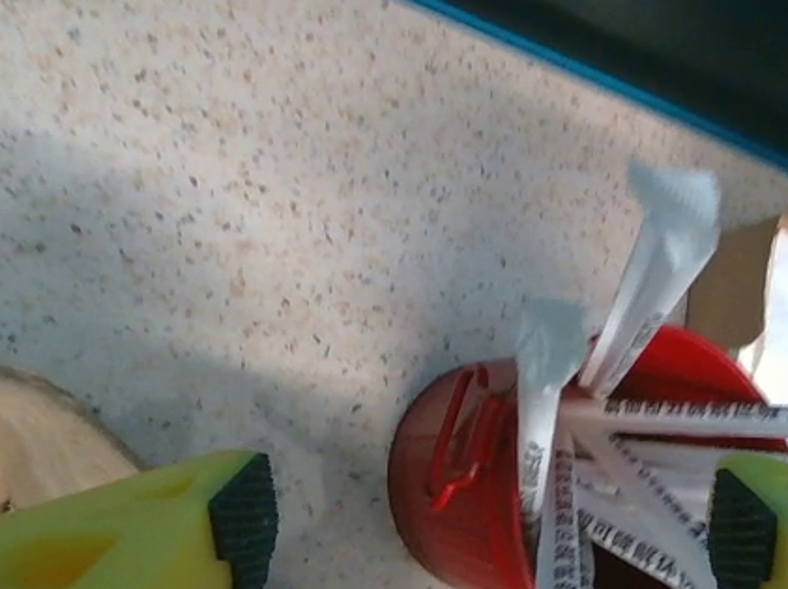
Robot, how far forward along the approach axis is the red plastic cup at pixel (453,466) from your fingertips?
The red plastic cup at pixel (453,466) is 0.088 meters ahead.
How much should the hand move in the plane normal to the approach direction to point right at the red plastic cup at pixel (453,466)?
Aligning the claw with the red plastic cup at pixel (453,466) in the gripper frame takes 0.010 meters left and 0.086 meters down.
